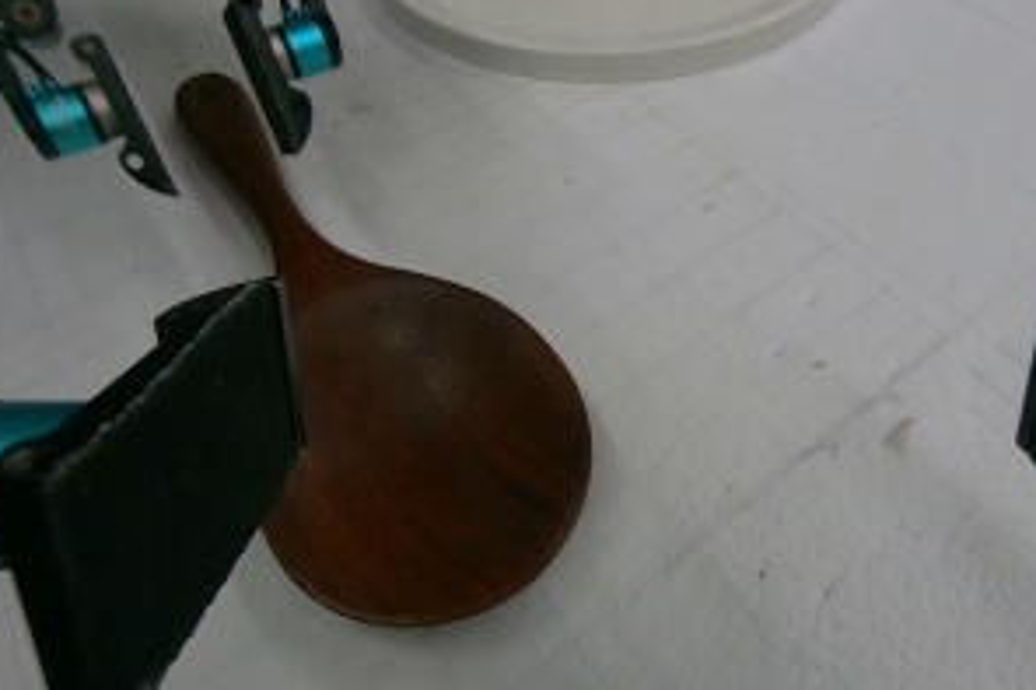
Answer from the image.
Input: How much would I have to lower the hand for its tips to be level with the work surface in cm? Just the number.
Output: 7
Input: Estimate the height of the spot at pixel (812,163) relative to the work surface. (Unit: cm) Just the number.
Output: 0
